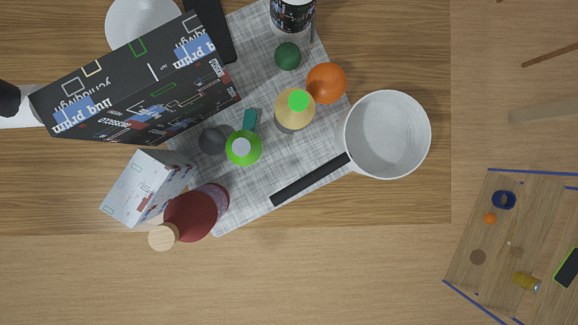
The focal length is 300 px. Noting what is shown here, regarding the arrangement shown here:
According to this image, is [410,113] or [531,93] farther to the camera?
[531,93]

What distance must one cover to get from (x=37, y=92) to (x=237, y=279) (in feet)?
4.724

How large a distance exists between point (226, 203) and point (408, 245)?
1.361m

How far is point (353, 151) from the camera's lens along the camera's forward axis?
658 millimetres

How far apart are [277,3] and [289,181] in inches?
13.52

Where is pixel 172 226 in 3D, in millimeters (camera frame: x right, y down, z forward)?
(-137, 75, 355)

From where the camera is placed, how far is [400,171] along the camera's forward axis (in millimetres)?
603

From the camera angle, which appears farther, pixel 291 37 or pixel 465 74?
pixel 465 74

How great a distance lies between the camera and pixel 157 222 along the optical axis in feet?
2.106

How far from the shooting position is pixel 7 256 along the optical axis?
151.8cm

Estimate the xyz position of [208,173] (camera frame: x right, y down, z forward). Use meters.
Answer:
(-0.173, 0.024, 0.644)

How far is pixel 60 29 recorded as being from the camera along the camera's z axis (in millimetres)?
622

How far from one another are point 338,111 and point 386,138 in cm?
12.0

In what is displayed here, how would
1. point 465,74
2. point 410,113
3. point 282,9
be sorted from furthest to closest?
point 465,74 > point 410,113 > point 282,9

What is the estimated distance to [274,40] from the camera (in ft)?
2.123

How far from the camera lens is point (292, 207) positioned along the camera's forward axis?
659 millimetres

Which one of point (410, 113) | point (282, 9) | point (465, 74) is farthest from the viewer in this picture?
point (465, 74)

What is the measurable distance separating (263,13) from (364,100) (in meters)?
0.285

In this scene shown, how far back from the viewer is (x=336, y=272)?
162.4 centimetres

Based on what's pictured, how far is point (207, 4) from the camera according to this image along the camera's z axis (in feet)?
2.063

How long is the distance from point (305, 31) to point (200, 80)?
31.2 cm

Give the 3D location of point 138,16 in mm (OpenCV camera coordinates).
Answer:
(-312, -303, 625)
